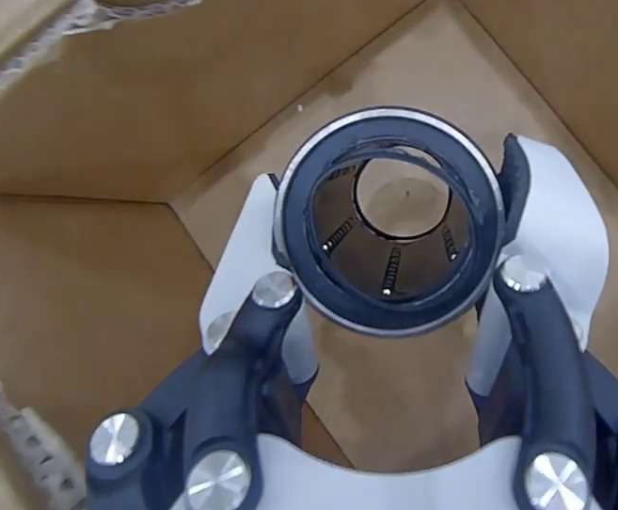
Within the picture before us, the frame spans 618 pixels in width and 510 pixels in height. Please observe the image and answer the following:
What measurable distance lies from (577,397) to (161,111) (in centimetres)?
18.9

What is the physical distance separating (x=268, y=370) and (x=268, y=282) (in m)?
0.017

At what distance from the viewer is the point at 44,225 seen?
0.657 feet

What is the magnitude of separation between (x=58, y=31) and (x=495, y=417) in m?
0.151

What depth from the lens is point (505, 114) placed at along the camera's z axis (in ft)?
0.769

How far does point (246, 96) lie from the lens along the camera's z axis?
23.0 cm

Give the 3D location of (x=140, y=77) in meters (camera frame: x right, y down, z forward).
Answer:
(-0.063, -0.065, 0.172)

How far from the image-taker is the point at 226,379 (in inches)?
3.24

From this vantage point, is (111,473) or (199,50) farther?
(199,50)

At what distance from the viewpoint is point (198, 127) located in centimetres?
23.0

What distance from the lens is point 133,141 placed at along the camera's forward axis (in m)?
0.209

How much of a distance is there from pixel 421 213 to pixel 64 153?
0.170 m

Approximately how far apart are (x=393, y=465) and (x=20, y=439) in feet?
0.611

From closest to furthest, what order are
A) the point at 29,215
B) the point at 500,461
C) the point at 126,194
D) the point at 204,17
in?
the point at 500,461, the point at 204,17, the point at 29,215, the point at 126,194

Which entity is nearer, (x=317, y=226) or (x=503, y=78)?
(x=317, y=226)

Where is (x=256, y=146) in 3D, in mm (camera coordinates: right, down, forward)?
(-33, -65, 275)

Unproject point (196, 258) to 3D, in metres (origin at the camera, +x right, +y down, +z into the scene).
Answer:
(-0.065, 0.001, 0.283)

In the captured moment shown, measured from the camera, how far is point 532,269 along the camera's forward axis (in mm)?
74

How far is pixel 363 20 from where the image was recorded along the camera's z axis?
22.2 centimetres

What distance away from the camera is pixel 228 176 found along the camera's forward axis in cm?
28.1

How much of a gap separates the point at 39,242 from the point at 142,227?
0.223 ft

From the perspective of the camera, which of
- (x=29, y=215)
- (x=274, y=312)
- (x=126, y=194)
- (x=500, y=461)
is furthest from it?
(x=126, y=194)

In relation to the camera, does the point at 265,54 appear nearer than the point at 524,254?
No
